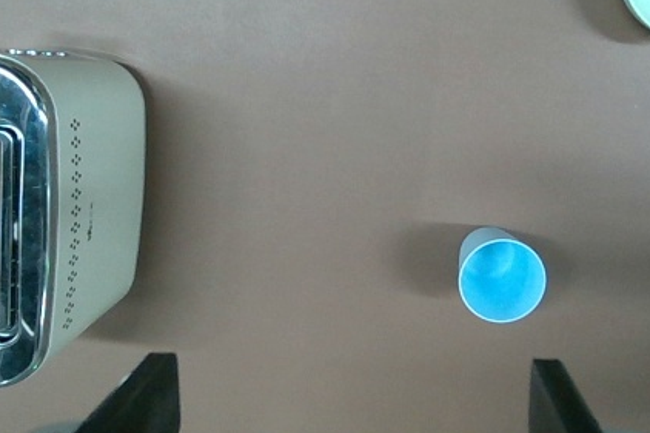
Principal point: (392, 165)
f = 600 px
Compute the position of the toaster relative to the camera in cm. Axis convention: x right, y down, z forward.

-25.9, -1.6, 41.2

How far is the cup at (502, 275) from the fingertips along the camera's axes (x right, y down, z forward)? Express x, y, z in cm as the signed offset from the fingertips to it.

11.8, 4.6, 42.3

